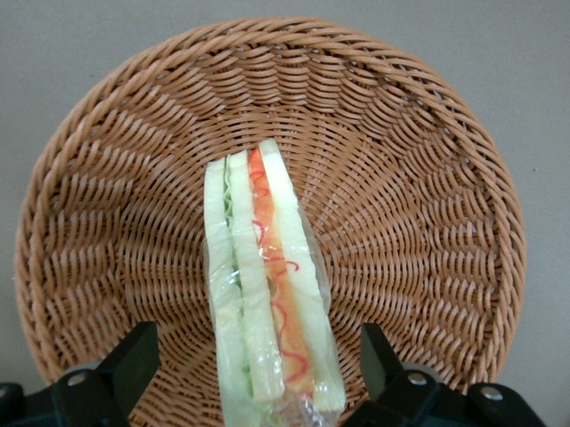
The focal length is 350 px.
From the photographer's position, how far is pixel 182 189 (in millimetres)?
225

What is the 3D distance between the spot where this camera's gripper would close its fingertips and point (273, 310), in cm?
2.4

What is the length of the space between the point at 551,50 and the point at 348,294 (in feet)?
0.74

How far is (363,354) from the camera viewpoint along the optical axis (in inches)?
5.45

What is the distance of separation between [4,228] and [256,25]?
0.22 m

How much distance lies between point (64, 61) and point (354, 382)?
299 mm

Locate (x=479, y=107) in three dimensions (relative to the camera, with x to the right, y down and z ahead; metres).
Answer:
(0.138, -0.080, 0.246)

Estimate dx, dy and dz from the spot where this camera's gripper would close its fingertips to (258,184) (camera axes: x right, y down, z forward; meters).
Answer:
(-0.003, -0.070, 0.022)

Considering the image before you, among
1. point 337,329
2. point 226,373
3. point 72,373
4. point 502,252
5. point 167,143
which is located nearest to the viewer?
point 72,373

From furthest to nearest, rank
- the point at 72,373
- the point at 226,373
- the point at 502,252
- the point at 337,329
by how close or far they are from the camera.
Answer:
the point at 337,329, the point at 502,252, the point at 226,373, the point at 72,373

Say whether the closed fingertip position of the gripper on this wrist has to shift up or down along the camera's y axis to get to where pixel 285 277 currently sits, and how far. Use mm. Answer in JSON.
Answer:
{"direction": "up", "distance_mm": 26}

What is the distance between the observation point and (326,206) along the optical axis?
234mm

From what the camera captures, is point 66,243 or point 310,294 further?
point 66,243

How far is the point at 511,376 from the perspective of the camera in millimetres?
274

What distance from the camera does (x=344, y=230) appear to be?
23.6 centimetres

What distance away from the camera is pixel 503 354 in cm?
20.5

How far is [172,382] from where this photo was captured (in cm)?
24.2

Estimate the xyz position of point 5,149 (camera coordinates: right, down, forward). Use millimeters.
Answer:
(-190, -46, 232)

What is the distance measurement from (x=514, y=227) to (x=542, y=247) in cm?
9.4

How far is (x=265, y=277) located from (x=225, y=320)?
2.5 centimetres

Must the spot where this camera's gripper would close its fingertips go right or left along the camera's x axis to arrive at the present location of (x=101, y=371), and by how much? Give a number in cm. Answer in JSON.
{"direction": "left", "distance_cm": 4.9}

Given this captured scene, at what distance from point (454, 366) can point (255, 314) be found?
0.499 ft

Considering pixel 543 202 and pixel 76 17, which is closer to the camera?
pixel 76 17

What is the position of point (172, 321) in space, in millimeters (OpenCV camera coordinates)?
(-80, 72, 239)

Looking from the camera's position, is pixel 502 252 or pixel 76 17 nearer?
pixel 502 252

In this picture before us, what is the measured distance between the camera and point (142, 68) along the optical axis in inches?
6.99

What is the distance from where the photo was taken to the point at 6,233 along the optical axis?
0.24m
